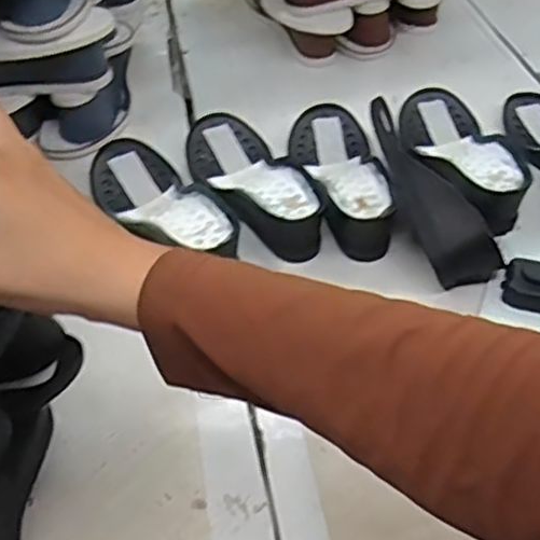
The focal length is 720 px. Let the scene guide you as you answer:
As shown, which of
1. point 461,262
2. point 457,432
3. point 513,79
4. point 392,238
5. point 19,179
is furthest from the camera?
point 513,79

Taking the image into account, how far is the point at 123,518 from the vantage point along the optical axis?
0.52 meters

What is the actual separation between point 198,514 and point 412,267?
0.30m

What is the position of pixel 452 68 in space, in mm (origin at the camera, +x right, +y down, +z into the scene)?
(249, -276, 969)

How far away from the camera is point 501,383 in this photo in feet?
0.95

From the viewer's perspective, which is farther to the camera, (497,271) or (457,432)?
(497,271)

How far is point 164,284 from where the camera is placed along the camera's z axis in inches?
12.94

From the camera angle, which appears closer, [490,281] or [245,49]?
[490,281]

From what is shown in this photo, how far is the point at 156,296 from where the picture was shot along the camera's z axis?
0.33m

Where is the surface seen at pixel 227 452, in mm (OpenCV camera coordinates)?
(-31, 137, 543)

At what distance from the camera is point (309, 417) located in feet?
1.04

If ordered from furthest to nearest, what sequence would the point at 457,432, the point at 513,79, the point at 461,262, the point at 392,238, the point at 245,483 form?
the point at 513,79
the point at 392,238
the point at 461,262
the point at 245,483
the point at 457,432

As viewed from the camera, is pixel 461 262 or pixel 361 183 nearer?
pixel 461 262

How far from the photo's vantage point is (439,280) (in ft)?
2.10

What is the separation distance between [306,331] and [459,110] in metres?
0.60

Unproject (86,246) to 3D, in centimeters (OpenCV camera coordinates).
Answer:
(-8.4, -1.1, 33.5)

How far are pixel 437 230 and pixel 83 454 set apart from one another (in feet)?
1.14

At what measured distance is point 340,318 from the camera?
12.32 inches

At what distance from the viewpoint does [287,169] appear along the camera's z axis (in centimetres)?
71.4

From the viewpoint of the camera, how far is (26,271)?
0.33 metres

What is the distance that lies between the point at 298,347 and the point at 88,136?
1.962 feet

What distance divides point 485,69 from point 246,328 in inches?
30.16

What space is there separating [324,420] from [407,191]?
0.39 metres
